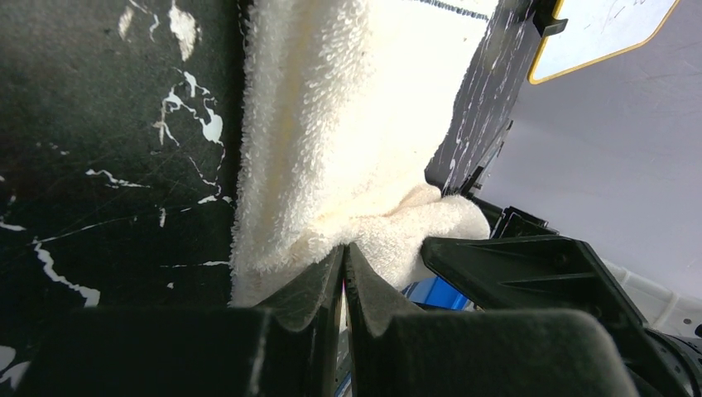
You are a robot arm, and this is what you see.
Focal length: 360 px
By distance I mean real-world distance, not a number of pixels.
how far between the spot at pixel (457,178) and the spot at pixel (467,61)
0.296 metres
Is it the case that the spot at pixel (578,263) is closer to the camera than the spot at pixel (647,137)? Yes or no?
yes
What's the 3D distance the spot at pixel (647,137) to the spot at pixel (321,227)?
0.750 metres
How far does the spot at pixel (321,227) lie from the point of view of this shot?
0.116 metres
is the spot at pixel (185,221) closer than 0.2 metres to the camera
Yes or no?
yes
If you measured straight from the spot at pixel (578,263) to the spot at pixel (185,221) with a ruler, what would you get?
0.178 metres
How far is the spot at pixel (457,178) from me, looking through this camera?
0.453 metres
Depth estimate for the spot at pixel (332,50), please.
0.078 metres
